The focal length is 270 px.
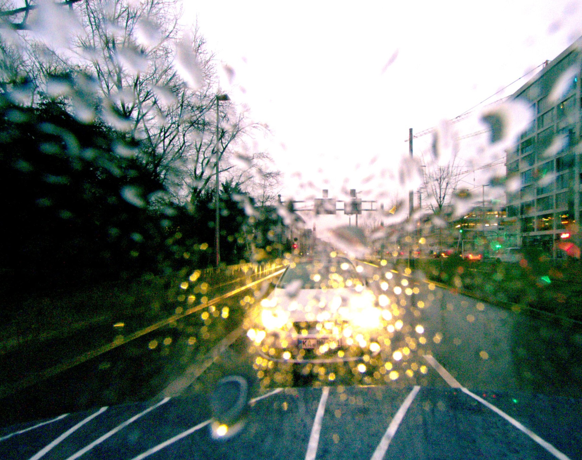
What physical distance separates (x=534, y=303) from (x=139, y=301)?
10.1 meters

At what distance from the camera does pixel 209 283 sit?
35.1ft

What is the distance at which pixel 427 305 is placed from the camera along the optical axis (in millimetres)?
7062

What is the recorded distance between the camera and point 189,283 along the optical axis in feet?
30.3

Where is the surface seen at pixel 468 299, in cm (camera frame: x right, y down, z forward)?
(554, 213, 744)

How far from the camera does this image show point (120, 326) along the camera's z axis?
630cm

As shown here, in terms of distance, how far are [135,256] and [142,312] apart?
240 cm

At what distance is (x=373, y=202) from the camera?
27974 mm

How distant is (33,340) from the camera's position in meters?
4.63

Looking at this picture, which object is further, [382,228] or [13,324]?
[382,228]

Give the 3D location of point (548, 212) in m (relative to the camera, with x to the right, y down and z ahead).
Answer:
(46.36, -3.26, 42.16)

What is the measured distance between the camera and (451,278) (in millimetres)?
12256

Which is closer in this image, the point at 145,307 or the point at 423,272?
the point at 145,307

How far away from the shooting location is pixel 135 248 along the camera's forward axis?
891 centimetres

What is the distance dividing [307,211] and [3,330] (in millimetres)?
25698

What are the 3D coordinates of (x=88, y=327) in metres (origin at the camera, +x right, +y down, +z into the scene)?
(-3.80, 1.90, 5.56)

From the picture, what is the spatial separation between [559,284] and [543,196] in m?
50.5

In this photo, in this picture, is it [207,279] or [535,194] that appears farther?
[535,194]

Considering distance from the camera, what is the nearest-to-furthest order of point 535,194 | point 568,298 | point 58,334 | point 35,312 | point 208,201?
1. point 35,312
2. point 58,334
3. point 568,298
4. point 208,201
5. point 535,194

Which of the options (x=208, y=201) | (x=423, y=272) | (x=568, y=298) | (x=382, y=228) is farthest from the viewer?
(x=382, y=228)

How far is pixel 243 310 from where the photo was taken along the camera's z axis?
7923 mm

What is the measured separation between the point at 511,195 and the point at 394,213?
49.1 meters

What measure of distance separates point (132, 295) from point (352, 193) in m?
25.0
